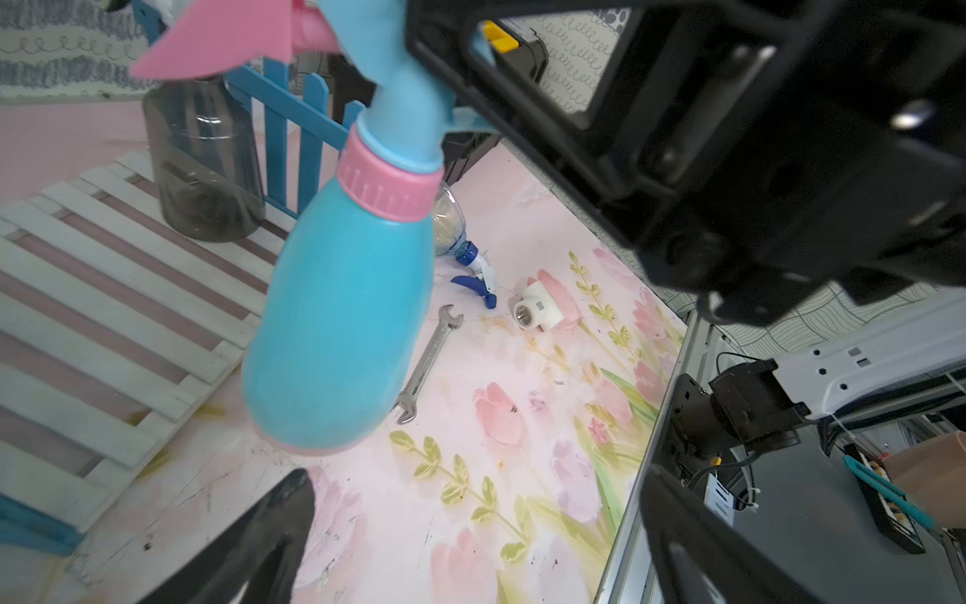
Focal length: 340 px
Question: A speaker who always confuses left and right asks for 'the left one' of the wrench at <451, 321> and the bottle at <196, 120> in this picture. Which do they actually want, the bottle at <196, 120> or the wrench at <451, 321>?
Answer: the wrench

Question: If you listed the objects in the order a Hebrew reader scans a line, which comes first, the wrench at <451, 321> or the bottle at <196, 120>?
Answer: the wrench

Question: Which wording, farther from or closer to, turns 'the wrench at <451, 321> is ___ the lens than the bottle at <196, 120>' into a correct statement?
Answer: farther from

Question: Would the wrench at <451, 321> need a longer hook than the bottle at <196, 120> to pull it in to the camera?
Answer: yes

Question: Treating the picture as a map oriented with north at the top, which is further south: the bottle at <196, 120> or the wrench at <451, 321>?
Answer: the wrench

